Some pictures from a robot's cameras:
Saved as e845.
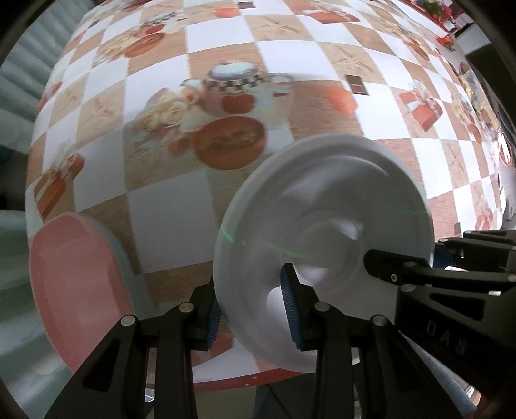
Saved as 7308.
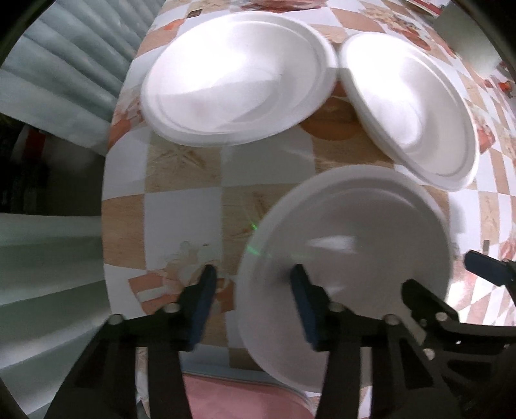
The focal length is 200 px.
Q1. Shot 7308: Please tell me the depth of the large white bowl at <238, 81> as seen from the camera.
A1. about 6.8 inches

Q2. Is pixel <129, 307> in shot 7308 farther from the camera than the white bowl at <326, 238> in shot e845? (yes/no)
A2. yes

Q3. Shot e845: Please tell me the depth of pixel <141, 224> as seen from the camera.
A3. about 6.2 inches

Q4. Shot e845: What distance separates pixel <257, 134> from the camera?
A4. about 6.5 inches

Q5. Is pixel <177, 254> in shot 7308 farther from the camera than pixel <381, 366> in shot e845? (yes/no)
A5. yes

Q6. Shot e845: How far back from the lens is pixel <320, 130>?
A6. about 6.6 inches

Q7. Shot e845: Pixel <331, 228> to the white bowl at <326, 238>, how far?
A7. about 0.4 inches

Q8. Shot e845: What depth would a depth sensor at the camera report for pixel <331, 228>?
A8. about 5.6 inches

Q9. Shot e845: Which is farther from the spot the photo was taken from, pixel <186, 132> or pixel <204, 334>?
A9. pixel <186, 132>

